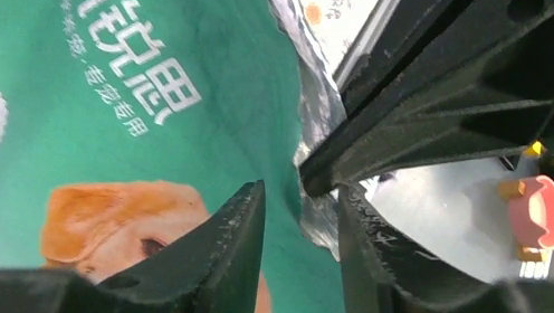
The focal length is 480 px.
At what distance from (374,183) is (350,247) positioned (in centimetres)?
55.2

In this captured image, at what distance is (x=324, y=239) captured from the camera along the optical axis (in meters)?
0.160

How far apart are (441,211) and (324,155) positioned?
2.097 ft

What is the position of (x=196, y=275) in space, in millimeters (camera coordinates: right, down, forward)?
(-13, 19, 78)

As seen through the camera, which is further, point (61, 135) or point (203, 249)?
point (61, 135)

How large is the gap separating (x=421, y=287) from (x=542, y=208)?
2.732ft

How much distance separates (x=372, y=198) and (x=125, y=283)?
0.590 meters

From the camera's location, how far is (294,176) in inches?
5.96

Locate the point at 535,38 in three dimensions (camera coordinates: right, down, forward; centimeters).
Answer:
(7.3, -3.3, 12.9)

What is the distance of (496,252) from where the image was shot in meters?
0.797

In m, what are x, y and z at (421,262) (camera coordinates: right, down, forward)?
(0.026, 0.019, 0.084)

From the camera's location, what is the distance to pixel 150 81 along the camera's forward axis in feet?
0.523

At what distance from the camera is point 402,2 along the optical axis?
5.10 inches

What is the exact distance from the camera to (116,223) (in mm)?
185

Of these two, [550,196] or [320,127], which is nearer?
[320,127]

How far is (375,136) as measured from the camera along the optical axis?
0.442 feet

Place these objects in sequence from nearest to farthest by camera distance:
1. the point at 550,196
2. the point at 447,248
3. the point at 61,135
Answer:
1. the point at 61,135
2. the point at 447,248
3. the point at 550,196

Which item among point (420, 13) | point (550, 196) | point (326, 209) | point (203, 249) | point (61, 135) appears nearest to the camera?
point (203, 249)

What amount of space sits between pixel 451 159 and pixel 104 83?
11.9 cm

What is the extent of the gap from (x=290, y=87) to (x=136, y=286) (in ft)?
0.272

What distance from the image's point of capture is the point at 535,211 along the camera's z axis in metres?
0.774

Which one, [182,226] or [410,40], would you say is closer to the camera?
[410,40]

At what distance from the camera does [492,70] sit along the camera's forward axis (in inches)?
5.32
